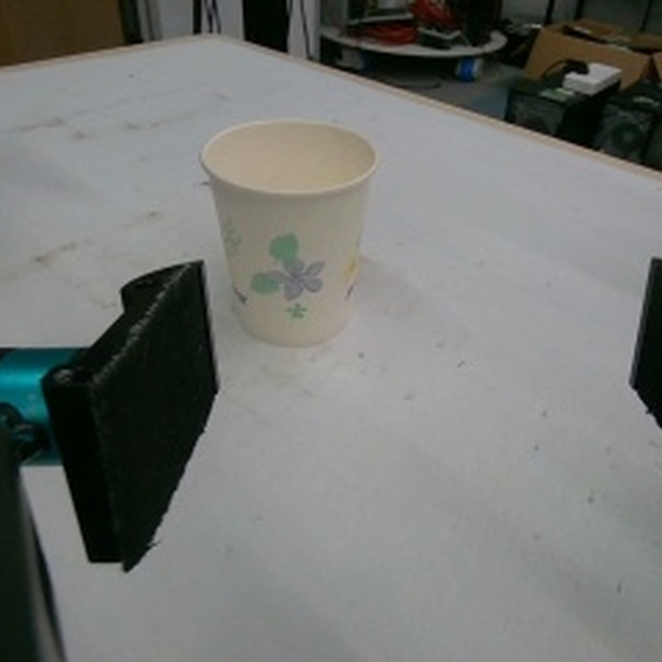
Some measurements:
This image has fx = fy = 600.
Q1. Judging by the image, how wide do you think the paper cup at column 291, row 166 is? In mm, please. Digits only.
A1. 56

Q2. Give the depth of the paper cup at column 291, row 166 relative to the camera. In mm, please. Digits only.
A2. 273

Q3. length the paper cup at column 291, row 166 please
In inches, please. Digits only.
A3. 3.9

